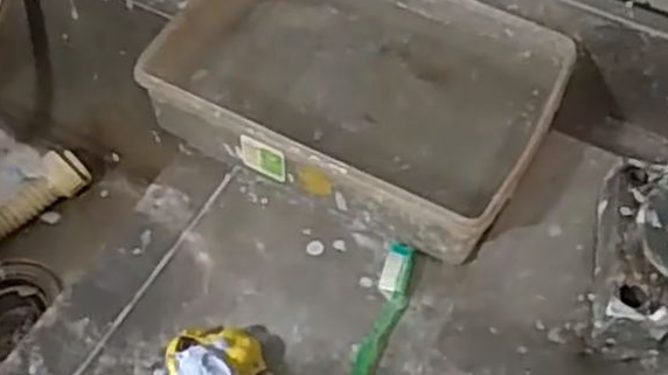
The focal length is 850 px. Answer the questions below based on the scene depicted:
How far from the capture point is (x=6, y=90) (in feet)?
3.249

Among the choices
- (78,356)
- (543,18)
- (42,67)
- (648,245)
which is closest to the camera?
(648,245)

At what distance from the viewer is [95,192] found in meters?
0.954

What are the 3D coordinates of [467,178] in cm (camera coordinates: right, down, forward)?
(9.7, -0.7, 61.0)

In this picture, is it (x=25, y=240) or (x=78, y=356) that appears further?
(x=25, y=240)

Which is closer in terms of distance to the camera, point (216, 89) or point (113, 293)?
point (113, 293)

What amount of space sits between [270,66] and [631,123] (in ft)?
0.946

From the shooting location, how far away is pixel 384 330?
1.813 ft

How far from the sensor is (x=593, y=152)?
0.613 meters

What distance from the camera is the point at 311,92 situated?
64.9 cm

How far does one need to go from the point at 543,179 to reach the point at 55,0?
0.466 meters

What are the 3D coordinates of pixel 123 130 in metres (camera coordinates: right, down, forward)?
(-0.226, -0.061, 0.914)

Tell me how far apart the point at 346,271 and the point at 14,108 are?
0.579 metres

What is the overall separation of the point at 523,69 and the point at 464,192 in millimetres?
131

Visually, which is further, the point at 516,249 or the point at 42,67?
the point at 42,67

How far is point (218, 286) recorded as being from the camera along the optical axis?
1.877 feet

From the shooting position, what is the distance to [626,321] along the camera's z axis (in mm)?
493

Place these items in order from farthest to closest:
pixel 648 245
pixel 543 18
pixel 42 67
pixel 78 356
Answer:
pixel 42 67 > pixel 543 18 > pixel 78 356 > pixel 648 245

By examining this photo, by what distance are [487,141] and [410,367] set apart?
18.7 cm

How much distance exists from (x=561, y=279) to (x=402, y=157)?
0.473 feet

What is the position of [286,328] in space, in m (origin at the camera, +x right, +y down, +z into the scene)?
(-0.031, 0.092, 0.556)

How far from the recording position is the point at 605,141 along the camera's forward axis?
65.7 cm

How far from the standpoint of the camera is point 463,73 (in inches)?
26.19
